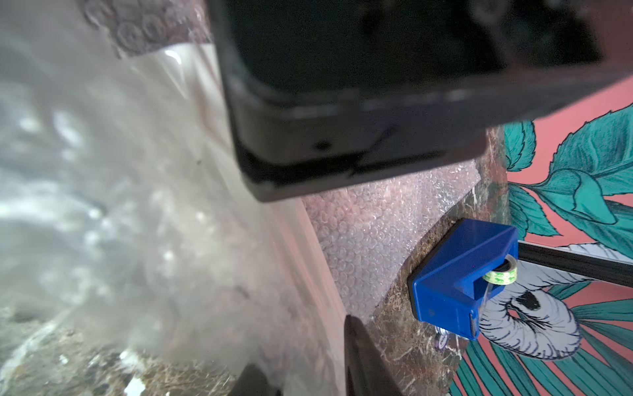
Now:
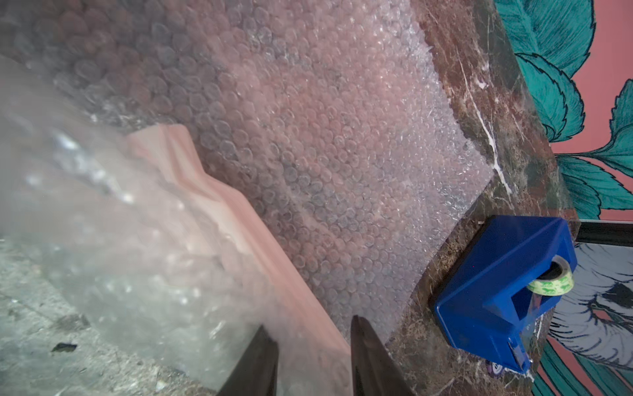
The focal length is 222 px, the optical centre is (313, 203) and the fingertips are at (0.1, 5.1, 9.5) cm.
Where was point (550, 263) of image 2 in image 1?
[503, 259]
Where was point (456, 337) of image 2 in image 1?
[424, 310]
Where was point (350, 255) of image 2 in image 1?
[363, 220]
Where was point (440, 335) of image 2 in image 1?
[410, 309]
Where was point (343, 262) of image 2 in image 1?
[356, 226]
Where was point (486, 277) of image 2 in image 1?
[456, 264]
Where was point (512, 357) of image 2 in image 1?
[469, 326]
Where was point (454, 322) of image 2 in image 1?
[426, 297]
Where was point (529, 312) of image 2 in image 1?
[485, 293]
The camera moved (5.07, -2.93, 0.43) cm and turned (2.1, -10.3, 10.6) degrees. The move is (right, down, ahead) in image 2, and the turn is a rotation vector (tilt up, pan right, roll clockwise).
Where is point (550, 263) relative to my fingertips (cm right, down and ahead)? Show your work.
Same point in image 1: (503, 259)
Lens distortion: small
Without the rotation = (503, 259) rotated by (-2.1, 10.3, -10.6) degrees = (598, 232)
Disparity in x = 598 - 550 = 48 px
Pixels from centre = 598 - 313 = 285 px
Depth = (focal length * move right - pixels from centre * move ahead) / disparity = (222 * 5.07 - 285 * 0.43) / 48 = (1125.54 - 122.55) / 48 = 1002.99 / 48 = 20.9 cm
Right of the camera ≈ 22.5 cm
Down from the camera ≈ 5.3 cm
From the fingertips = (right, down, depth) - fingertips = (22.5, 5.3, 20.9) - (0.1, 5.1, 9.5) = (22.4, 0.2, 11.4) cm
Between the fingers? no
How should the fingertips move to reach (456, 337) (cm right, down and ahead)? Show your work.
Same point in image 1: (424, 310)
Lens distortion: small
Without the rotation = (424, 310) rotated by (-2.1, 10.3, -10.6) degrees = (505, 305)
Disparity in x = 505 - 456 = 49 px
Pixels from centre = 505 - 313 = 192 px
Depth = (focal length * move right - pixels from centre * move ahead) / disparity = (222 * 5.07 - 192 * 0.43) / 49 = (1125.54 - 82.56) / 49 = 1042.98 / 49 = 21.3 cm
Right of the camera ≈ 13.8 cm
Down from the camera ≈ 12.0 cm
From the fingertips = (right, down, depth) - fingertips = (13.8, 12.0, 21.3) - (0.1, 5.1, 9.5) = (13.7, 6.9, 11.8) cm
Between the fingers? no
